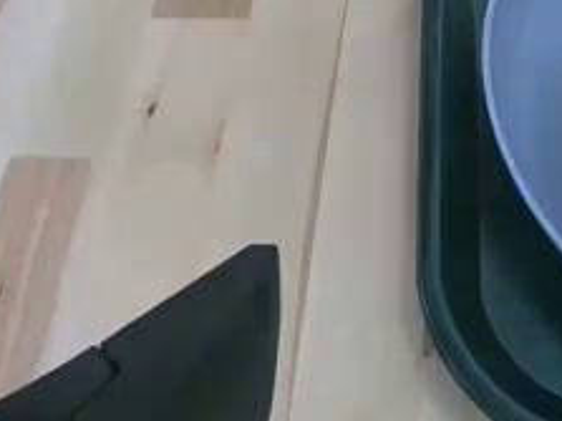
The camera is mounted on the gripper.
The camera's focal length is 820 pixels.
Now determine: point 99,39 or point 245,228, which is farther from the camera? point 99,39
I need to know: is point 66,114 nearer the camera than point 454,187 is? no
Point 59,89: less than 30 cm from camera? no
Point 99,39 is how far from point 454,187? 17.7 cm
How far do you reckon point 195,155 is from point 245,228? 4.1 cm
